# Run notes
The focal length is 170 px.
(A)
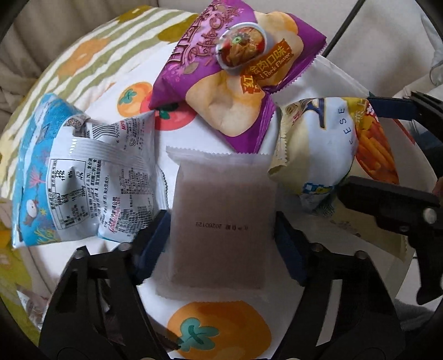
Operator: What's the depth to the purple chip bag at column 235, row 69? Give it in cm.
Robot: Close to 10 cm.
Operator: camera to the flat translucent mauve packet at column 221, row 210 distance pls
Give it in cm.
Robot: Looks like 11 cm.
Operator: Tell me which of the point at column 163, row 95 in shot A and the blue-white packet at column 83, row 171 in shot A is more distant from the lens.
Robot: The point at column 163, row 95 in shot A is more distant.
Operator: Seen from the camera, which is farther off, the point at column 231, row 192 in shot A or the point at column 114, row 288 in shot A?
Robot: That's the point at column 231, row 192 in shot A.
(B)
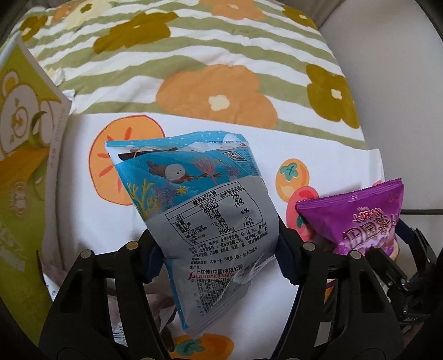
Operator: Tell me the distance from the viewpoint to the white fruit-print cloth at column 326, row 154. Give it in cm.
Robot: 20 cm, roughly.
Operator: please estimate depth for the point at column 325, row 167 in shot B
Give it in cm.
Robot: Looks like 19 cm.
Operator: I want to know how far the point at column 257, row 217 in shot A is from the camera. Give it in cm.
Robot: Somewhere near 11 cm.
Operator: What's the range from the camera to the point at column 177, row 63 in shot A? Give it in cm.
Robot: It's about 11 cm away.
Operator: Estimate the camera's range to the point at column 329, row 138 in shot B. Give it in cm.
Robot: The point at column 329, row 138 in shot B sits about 44 cm away.
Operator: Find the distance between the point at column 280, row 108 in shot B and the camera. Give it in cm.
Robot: The depth is 43 cm.
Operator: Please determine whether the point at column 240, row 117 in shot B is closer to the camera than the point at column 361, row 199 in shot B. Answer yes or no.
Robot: no
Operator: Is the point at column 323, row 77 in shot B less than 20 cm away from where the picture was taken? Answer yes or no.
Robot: no
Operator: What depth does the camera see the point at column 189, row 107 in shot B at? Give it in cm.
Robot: It's roughly 38 cm from the lens.
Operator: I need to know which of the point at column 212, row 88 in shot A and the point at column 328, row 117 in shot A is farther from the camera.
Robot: The point at column 212, row 88 in shot A, it's more distant.
